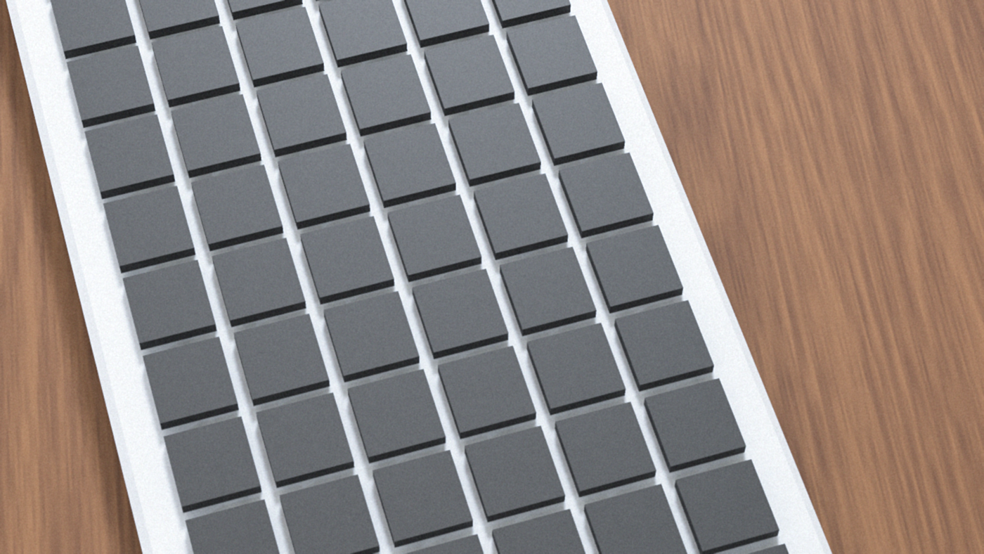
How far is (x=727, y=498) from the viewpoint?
0.458 meters

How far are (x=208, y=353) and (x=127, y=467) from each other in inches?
1.12

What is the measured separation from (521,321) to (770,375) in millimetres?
56

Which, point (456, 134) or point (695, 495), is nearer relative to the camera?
point (695, 495)

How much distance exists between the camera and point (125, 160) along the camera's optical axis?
1.624 feet

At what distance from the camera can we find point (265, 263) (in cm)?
48.3

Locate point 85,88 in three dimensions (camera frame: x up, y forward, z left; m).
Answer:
(0.041, 0.504, 0.088)

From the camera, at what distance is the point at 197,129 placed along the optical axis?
0.499 m

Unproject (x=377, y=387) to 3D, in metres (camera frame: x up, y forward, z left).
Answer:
(-0.022, 0.469, 0.023)

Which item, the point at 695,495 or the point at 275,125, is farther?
the point at 275,125

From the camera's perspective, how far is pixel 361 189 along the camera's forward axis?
0.492m

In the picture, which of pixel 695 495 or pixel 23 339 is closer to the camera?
pixel 695 495

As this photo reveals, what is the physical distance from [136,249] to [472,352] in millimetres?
74

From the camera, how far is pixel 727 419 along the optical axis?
1.530 feet

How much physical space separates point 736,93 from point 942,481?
10.4 cm

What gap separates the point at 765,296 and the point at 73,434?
0.150m

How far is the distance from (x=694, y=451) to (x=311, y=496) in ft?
0.252

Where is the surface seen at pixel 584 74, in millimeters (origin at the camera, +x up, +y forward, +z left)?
(44, 508, -20)

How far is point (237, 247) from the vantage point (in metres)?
0.488

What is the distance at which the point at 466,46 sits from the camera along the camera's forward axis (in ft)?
1.678

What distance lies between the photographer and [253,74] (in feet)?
1.662
